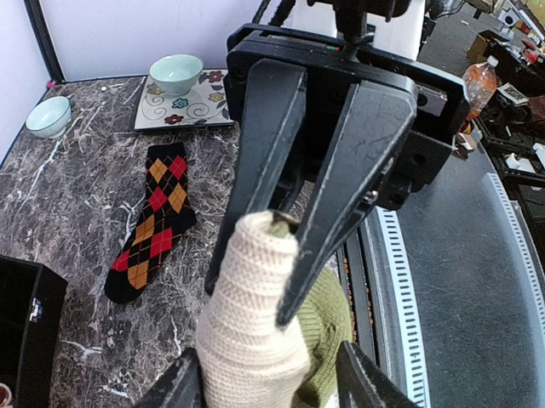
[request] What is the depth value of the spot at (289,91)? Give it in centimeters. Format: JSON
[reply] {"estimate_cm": 8.8}
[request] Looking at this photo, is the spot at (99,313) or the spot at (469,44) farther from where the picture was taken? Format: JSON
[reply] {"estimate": "spot at (469,44)"}
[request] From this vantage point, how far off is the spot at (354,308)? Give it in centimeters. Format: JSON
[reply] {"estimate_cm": 39.7}
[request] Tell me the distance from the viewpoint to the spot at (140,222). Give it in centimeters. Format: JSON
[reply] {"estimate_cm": 43.1}
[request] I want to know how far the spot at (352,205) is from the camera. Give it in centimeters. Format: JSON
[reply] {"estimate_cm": 8.0}
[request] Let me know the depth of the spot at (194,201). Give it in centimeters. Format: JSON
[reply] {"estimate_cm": 47.2}
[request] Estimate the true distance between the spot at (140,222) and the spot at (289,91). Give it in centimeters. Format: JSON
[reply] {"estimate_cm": 40.4}
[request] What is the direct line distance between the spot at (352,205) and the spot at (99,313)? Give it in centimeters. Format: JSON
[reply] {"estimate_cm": 41.1}
